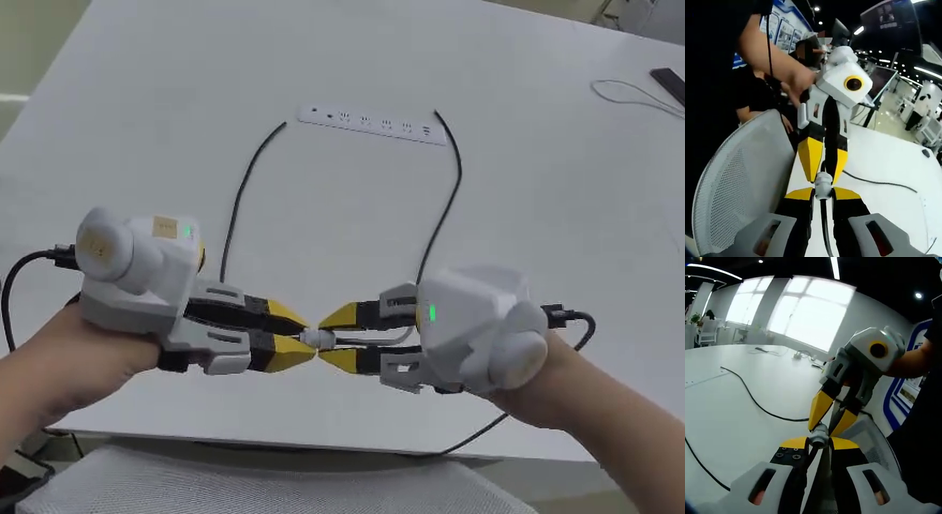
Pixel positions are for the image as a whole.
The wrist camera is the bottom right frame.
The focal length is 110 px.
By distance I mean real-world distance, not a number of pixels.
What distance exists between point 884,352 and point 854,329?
91.12 inches

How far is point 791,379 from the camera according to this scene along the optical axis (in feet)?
2.481

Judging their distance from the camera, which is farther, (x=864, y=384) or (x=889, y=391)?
(x=889, y=391)

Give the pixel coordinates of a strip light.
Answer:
(833,266)

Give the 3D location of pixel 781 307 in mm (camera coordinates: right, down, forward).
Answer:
(-861, -2047, 2393)

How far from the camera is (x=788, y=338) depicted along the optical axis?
2.532 m

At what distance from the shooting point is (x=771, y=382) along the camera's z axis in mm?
597

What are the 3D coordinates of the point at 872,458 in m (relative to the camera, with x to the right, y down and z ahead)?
(0.142, 0.178, 0.209)

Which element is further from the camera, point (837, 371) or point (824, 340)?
point (824, 340)

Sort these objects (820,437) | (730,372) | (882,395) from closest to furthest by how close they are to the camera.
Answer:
(820,437) < (730,372) < (882,395)

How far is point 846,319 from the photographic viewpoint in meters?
2.023

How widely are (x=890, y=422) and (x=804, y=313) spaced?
2.875 m

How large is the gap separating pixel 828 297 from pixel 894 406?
2.644m

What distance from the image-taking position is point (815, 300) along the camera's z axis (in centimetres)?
210.3

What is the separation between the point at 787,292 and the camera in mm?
2228

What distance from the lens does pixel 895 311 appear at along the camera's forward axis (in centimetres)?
158.5

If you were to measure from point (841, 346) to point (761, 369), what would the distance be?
6.221ft

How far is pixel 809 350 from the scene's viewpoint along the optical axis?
8.050 ft
